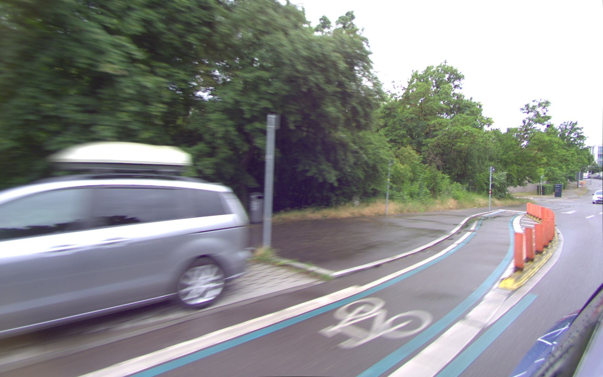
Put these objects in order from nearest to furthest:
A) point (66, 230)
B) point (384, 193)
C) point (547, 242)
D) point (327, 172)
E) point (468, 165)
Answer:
point (66, 230)
point (547, 242)
point (327, 172)
point (384, 193)
point (468, 165)

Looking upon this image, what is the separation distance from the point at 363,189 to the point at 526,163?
23728mm

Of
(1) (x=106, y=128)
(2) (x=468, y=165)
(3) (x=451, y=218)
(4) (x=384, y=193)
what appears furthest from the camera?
(2) (x=468, y=165)

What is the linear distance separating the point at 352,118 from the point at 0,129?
9032 mm

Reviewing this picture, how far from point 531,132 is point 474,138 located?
13456 millimetres

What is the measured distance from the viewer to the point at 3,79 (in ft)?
20.7

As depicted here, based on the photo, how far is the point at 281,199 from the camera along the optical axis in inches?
633

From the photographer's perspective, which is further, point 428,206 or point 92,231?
point 428,206

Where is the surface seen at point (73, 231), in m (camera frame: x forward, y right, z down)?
(3.08, -2.22, 0.44)

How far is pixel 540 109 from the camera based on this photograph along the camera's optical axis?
31.6 metres

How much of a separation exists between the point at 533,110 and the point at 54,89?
132 feet

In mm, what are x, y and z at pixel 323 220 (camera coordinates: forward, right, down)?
(11881, 1013, 1297)

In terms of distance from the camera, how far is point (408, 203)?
17866 mm

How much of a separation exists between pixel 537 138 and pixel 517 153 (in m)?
3.44

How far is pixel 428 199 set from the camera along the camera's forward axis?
777 inches

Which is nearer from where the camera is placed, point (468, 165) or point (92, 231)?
point (92, 231)

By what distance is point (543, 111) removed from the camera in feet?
106

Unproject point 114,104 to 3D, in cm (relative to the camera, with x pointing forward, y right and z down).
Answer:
(745, -438, -184)

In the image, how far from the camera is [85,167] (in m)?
3.61

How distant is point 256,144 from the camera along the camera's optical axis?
9328 mm

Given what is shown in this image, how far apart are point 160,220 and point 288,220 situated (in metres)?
8.01

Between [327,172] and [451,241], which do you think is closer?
[451,241]

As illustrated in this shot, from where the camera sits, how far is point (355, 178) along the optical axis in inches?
638
